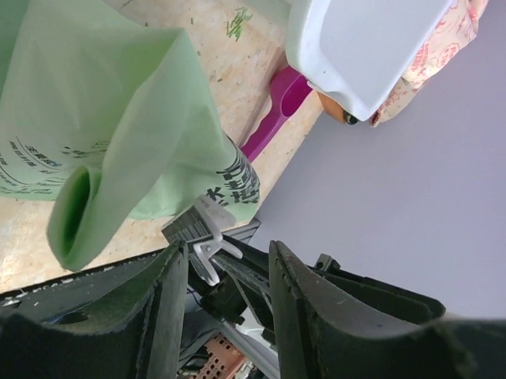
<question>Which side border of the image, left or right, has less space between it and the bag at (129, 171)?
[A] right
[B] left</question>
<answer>[B]</answer>
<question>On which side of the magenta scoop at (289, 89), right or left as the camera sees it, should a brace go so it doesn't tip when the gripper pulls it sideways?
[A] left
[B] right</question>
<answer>[A]</answer>
